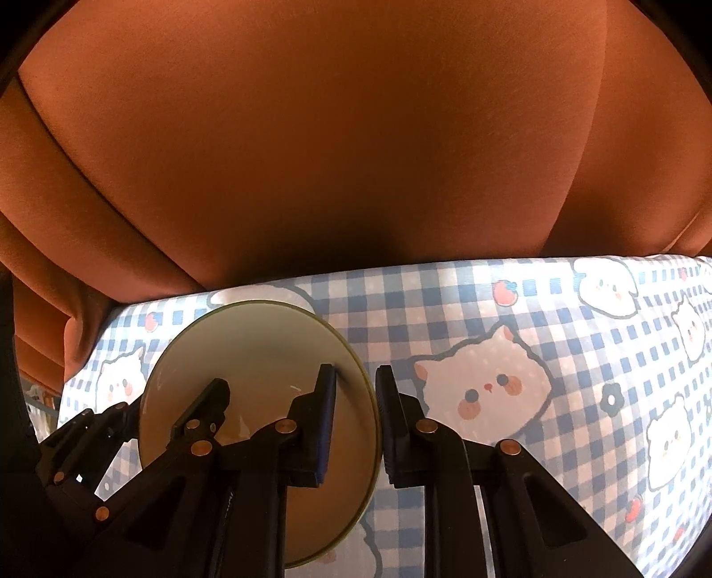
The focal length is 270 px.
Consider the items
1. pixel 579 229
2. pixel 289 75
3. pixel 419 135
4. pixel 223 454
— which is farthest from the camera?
pixel 579 229

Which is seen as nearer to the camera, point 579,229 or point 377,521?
point 377,521

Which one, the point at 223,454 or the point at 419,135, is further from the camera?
the point at 419,135

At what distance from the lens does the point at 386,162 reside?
141mm

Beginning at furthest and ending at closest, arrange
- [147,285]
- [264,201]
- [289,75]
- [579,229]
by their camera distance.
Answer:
[147,285] → [579,229] → [264,201] → [289,75]

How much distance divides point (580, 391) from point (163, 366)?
27.8 cm

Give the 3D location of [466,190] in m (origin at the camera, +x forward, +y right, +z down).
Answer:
(0.158, 0.074, -0.075)

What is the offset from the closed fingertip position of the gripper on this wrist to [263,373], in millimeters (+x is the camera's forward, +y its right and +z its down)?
(7, -49, -1)

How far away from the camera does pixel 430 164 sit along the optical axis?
14.2 cm

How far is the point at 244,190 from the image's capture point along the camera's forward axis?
0.15 m

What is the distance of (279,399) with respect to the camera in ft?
0.44

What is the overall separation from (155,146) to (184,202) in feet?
0.16

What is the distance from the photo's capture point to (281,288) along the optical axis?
0.23 metres

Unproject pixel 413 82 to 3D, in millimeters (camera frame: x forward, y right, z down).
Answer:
(96, 28, -105)

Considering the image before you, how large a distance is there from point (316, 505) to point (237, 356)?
0.09 metres

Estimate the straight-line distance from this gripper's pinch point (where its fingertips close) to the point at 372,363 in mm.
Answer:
58

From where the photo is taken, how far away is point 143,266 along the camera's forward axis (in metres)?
0.19

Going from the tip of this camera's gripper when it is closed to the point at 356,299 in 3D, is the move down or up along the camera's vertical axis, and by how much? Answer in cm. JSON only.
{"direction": "up", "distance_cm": 4.1}

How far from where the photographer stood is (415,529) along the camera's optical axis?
12.3cm

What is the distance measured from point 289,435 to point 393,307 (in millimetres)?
148

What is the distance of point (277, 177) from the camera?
5.68 inches

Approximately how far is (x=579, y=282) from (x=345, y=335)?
21.9 centimetres

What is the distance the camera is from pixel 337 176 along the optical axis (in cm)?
14.8

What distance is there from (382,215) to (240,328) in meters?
0.12

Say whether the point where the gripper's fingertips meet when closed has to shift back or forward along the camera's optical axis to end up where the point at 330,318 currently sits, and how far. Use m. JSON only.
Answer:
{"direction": "forward", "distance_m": 0.080}

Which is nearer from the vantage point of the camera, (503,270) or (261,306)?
(261,306)

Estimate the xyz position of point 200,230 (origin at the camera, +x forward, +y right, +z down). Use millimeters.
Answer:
(174, -113, -55)
